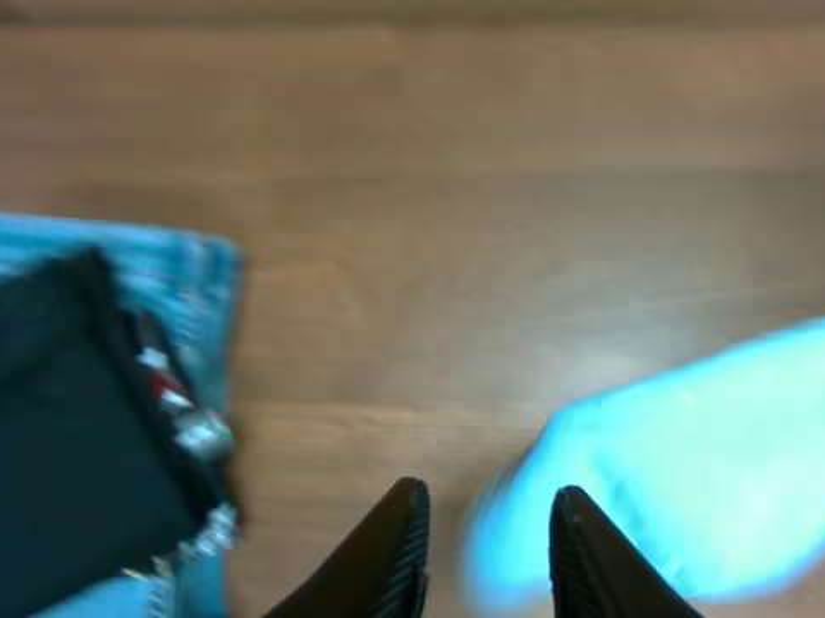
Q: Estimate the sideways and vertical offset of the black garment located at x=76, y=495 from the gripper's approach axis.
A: Left 9.6 in, then down 6.6 in.
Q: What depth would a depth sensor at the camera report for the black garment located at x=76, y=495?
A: 12.7 in.
